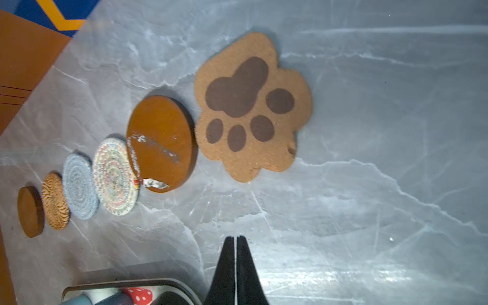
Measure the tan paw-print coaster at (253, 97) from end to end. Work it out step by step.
Real span ≈ 12.2 cm
Edge pixels: (213, 57), (288, 167)
Span in pixels = √((288 - 213)² + (167 - 57)²) = 133 px
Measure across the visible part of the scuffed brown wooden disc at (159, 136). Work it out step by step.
Real span ≈ 10.5 cm
Edge pixels: (153, 96), (169, 190)
Span in pixels = √((169 - 153)² + (190 - 96)²) = 95 px
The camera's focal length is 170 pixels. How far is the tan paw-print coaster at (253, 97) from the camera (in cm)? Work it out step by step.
Depth = focal length · real span / span in pixels = 170 · 12.2 / 133 = 15.6 cm
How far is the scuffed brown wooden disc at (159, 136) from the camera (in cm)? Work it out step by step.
Depth = focal length · real span / span in pixels = 170 · 10.5 / 95 = 18.8 cm
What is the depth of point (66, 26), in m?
0.296
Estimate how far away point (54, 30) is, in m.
0.296
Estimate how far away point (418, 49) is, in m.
0.114
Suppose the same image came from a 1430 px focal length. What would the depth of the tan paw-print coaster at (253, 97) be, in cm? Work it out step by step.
Depth = focal length · real span / span in pixels = 1430 · 12.2 / 133 = 131.2 cm
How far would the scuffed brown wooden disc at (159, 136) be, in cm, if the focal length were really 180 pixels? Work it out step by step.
Depth = focal length · real span / span in pixels = 180 · 10.5 / 95 = 19.9 cm
